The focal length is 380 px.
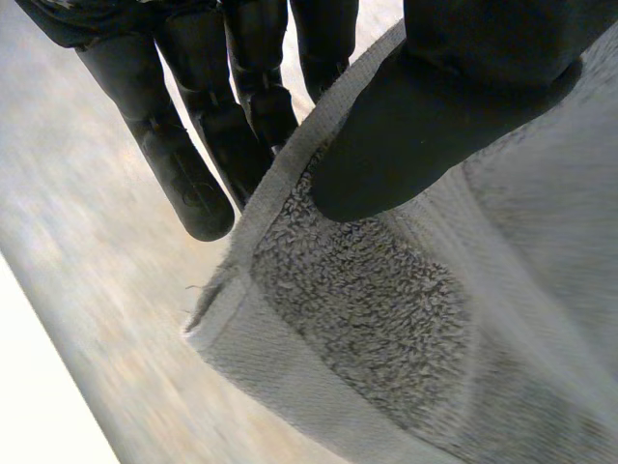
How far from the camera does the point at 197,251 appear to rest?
21.53 inches

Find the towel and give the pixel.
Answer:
(386,330)

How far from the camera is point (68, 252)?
547 mm

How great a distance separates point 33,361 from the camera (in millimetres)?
500

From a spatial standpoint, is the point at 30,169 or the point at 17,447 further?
the point at 30,169

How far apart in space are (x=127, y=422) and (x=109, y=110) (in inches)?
18.29

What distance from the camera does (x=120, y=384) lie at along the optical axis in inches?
19.96

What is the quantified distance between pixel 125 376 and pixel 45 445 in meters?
0.11

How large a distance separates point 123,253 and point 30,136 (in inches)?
9.80

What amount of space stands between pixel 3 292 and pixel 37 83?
336 mm

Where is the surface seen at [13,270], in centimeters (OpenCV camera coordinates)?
(-42.7, 5.0, 54.0)

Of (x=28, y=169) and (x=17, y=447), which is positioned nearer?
(x=17, y=447)

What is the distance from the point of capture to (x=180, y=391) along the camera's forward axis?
50.6 centimetres

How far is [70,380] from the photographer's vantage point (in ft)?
1.69

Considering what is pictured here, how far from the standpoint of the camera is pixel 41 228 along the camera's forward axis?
55.5cm

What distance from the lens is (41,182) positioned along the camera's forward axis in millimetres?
572

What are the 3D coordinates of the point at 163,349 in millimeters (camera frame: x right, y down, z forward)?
(-201, 157, 518)
